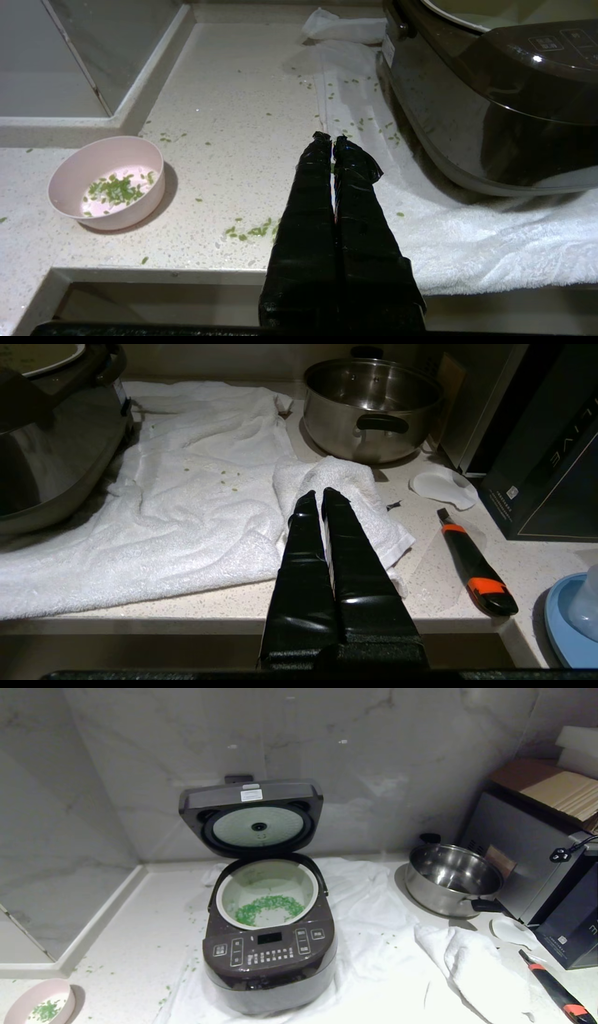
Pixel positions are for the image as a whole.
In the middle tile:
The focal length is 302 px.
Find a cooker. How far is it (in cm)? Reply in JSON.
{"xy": [56, 446], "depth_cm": 34.4}
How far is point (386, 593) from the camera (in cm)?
7.8
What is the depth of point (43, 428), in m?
0.325
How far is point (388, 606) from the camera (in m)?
0.075
